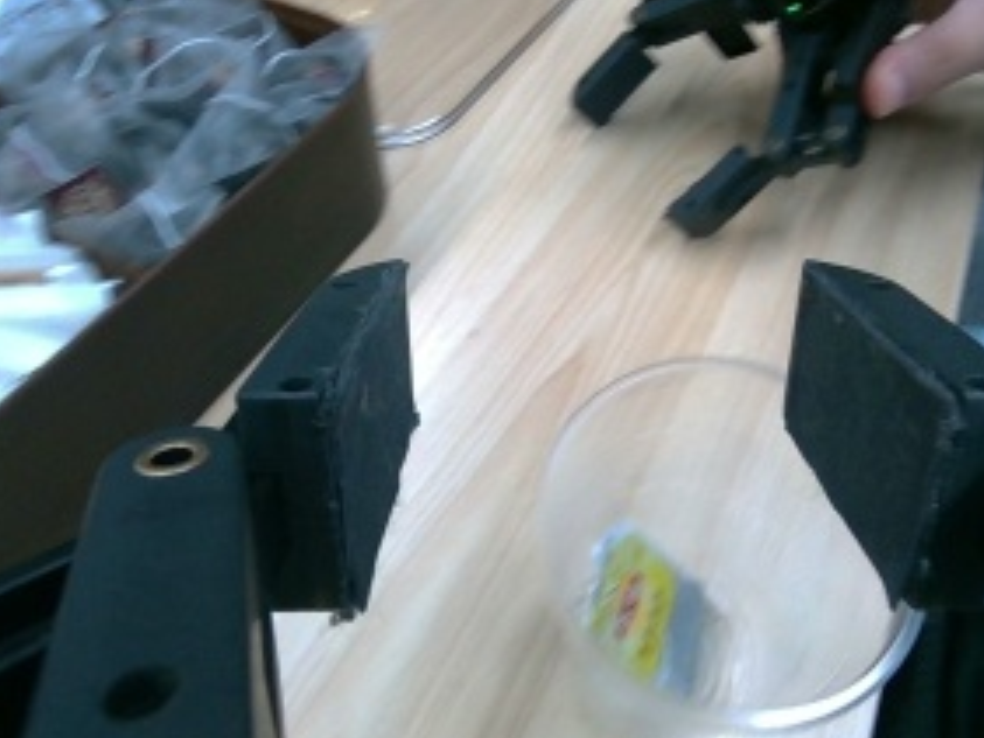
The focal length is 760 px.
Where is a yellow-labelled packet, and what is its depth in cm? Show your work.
Pixel: (649, 610)
Edge pixels: (635, 681), (662, 558)
Size in pixels = √((662 - 635)² + (681 - 558)²) = 126 px
True size ≈ 3.6 cm
Distance = focal length × true size / size in pixels = 760 × 3.6 / 126 = 21.7 cm
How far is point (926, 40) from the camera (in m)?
0.26
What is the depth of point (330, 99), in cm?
26.7
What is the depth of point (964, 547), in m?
0.08
